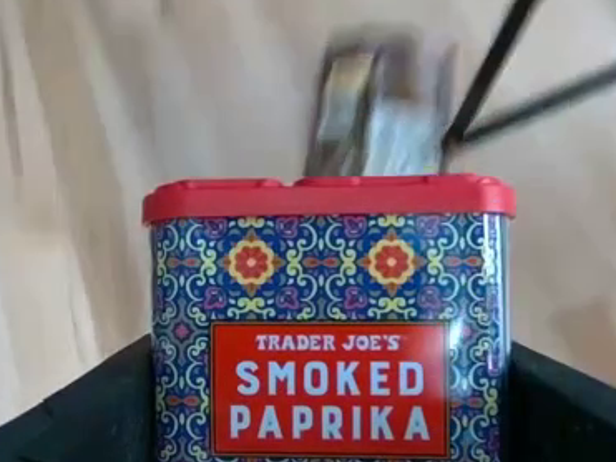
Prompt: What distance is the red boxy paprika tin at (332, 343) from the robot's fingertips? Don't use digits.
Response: three centimetres

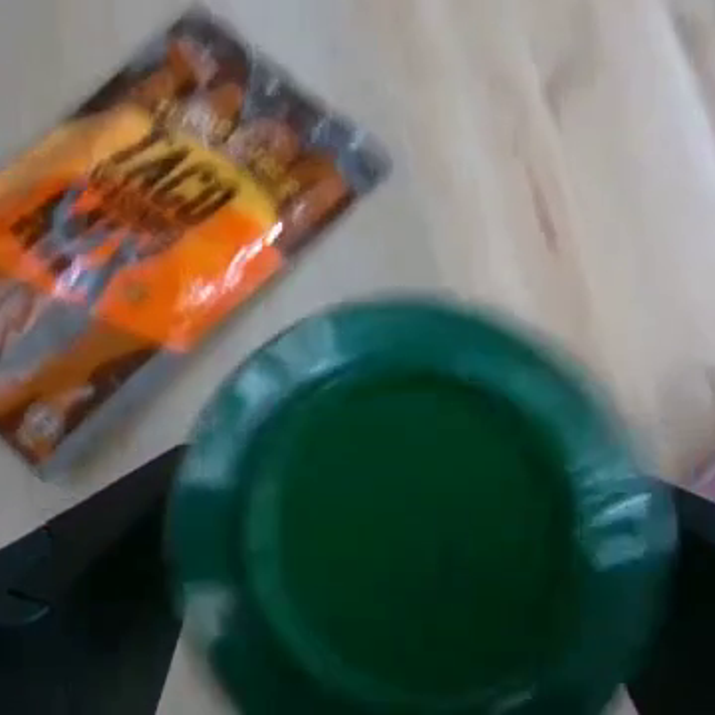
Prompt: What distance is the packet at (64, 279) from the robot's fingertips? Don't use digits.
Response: ten centimetres

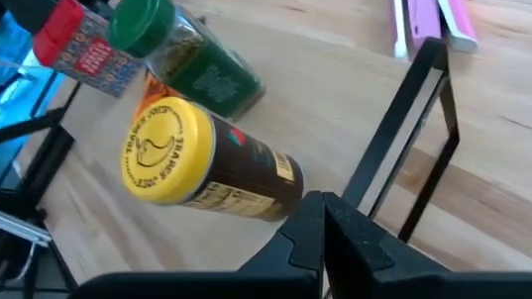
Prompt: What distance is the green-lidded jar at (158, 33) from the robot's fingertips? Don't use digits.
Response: fourteen centimetres

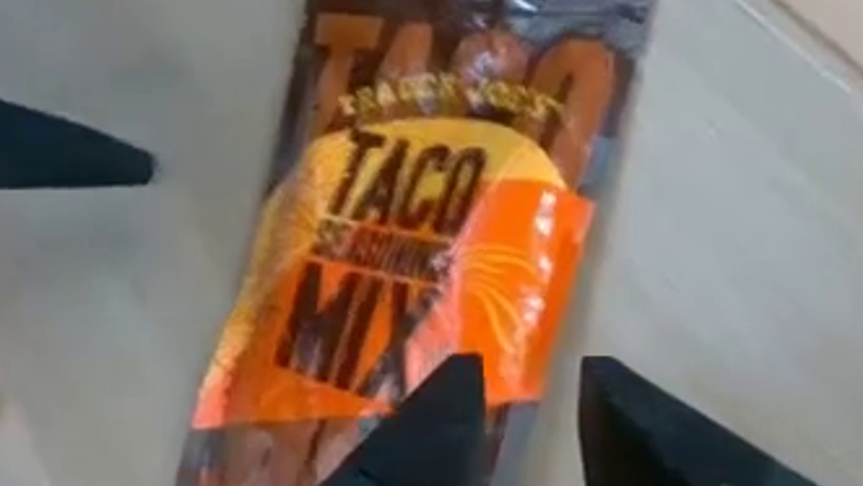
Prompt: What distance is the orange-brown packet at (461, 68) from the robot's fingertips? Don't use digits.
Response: eight centimetres

